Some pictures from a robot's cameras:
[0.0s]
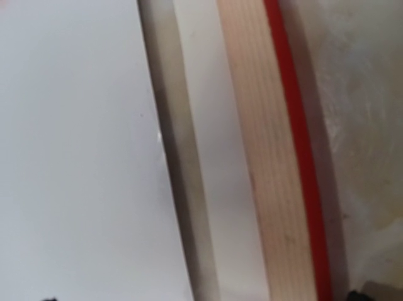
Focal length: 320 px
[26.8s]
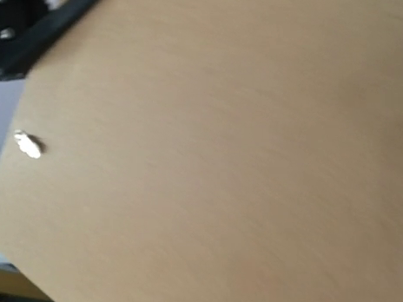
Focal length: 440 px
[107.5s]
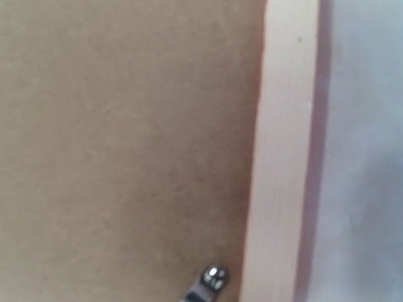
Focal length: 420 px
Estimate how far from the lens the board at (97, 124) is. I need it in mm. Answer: 137mm
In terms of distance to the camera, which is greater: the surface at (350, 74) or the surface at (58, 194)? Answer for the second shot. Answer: The surface at (58, 194)
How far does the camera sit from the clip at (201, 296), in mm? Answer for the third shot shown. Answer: 124mm
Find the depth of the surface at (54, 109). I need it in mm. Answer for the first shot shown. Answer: 181mm
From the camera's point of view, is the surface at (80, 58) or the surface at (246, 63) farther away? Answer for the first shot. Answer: The surface at (80, 58)
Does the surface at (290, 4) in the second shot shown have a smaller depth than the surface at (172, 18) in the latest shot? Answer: Nope
